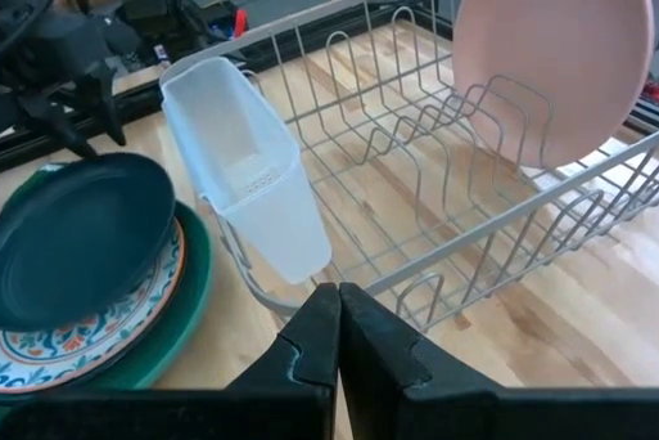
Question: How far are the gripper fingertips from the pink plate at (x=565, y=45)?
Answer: 0.341 meters

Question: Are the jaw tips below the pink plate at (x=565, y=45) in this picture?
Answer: yes

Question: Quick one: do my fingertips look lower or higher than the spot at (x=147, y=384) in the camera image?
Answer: higher

